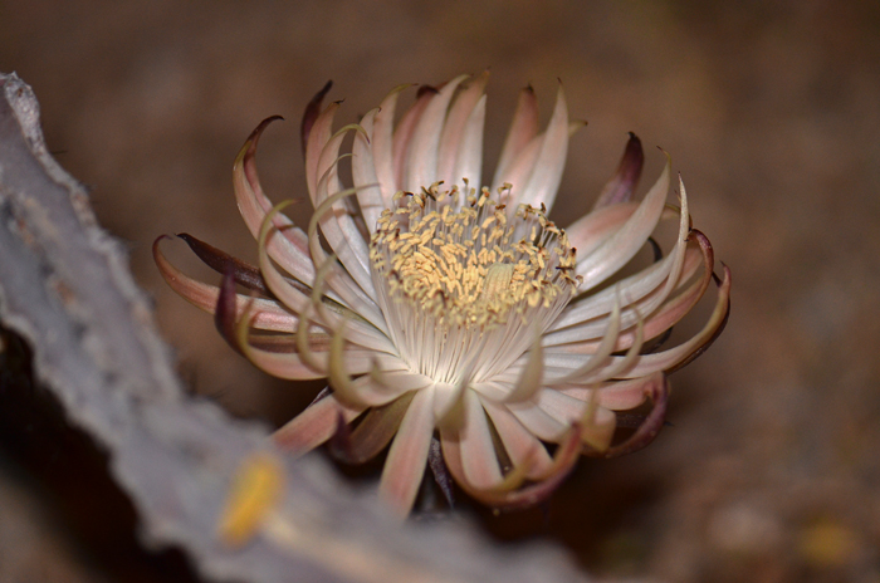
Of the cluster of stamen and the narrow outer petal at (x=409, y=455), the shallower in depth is the narrow outer petal.
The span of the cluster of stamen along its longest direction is 0.03 meters.
